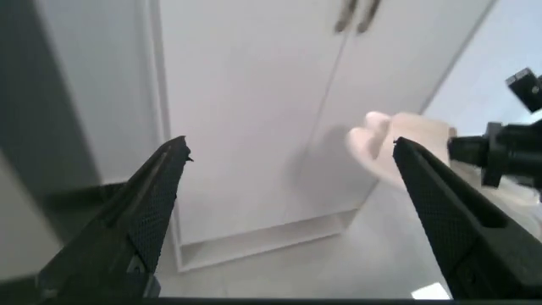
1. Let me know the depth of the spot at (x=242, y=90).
That's 40.9 centimeters.
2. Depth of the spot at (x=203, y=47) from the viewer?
Its depth is about 34.5 centimeters.
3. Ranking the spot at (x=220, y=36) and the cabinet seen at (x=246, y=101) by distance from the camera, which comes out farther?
It would be the cabinet seen at (x=246, y=101).
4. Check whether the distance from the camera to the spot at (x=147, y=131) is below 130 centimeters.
yes
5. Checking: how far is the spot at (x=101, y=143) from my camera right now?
Roughly 70.4 centimeters.
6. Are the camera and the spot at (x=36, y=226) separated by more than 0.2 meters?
yes
